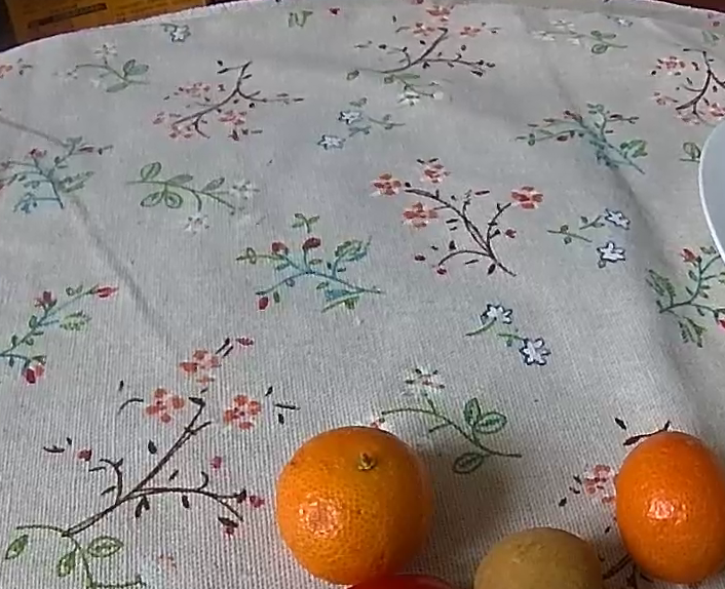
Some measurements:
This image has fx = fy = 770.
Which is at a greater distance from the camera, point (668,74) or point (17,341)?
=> Point (668,74).
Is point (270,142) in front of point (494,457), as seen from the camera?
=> Nope.
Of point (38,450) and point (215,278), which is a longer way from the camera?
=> Point (215,278).
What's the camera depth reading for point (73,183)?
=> About 254 millimetres.
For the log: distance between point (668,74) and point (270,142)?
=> About 175 millimetres.
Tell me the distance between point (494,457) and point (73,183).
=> About 170 millimetres.
